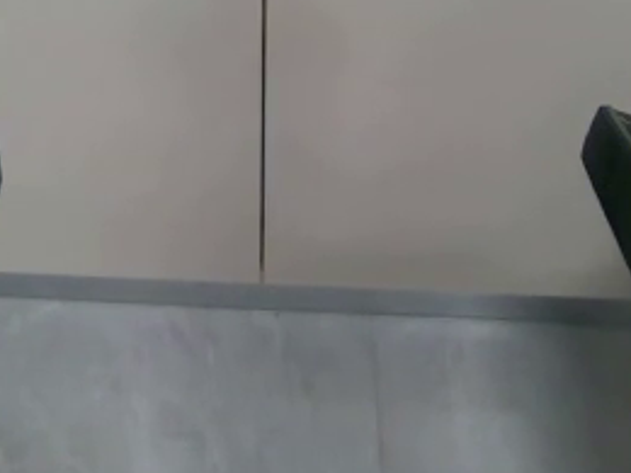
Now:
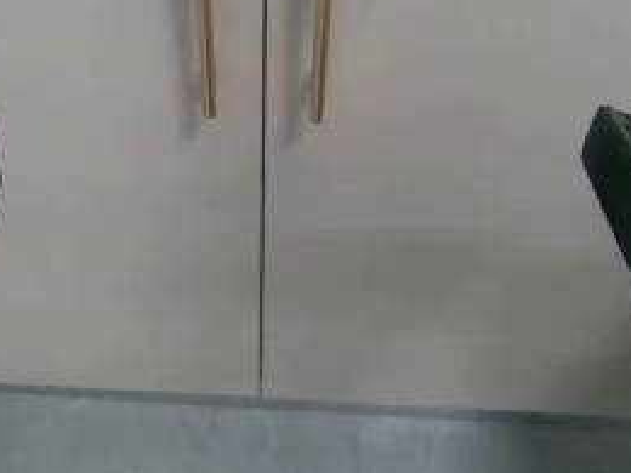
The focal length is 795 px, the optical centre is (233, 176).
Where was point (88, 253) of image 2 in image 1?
[49, 71]
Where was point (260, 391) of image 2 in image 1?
[262, 280]
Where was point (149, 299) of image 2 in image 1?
[126, 141]
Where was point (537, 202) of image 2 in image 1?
out of view
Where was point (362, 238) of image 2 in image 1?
[390, 43]
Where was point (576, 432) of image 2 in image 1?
[630, 335]
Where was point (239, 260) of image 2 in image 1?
[235, 79]
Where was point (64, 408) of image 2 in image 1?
[33, 309]
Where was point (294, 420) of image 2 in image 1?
[301, 322]
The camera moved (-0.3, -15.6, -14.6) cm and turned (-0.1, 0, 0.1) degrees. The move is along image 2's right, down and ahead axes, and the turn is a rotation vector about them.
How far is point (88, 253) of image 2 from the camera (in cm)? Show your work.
Same point in image 1: (49, 71)
Lens distortion: small
Corrected for the turn = (49, 71) rotated by (0.1, 0, -0.1) degrees = (49, 70)
Parallax in y = 70 - 253 = -183 px
Pixels from centre = 70 - 176 = -106 px
Depth = (focal length * move down - pixels from centre * move ahead) / parallax = (795 * (-15.6) - (-106) * (-14.6)) / (-183) = (-12402 - 1547.6) / (-183) = -13949.6 / (-183) = 76.2 cm
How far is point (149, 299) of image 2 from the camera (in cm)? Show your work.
Same point in image 1: (126, 141)
Lens distortion: small
Corrected for the turn = (126, 141) rotated by (0.1, 0, -0.1) degrees = (126, 140)
Parallax in y = 140 - 299 = -159 px
Pixels from centre = 140 - 176 = -36 px
Depth = (focal length * move down - pixels from centre * move ahead) / parallax = (795 * (-15.6) - (-36) * (-14.6)) / (-159) = (-12402 - 525.6) / (-159) = -12927.6 / (-159) = 81.3 cm
